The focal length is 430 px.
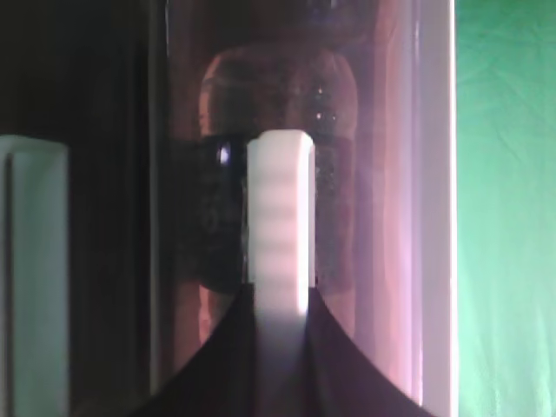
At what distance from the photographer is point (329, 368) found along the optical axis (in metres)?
0.08

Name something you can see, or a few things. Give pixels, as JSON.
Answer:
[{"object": "drawer", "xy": [382, 174]}]

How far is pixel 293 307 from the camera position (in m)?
0.10

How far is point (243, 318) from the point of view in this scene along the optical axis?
96mm

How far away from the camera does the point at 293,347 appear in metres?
0.10

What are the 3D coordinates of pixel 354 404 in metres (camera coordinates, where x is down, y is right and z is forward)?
(0.033, 0.012, 0.067)

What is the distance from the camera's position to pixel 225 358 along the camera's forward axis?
8.0 centimetres

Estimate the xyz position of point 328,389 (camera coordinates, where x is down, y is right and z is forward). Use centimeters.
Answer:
(3.3, 0.8, 7.2)

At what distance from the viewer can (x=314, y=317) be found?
9.8cm

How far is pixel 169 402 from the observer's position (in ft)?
0.22

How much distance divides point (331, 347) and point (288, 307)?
0.64 inches

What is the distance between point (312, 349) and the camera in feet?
0.29
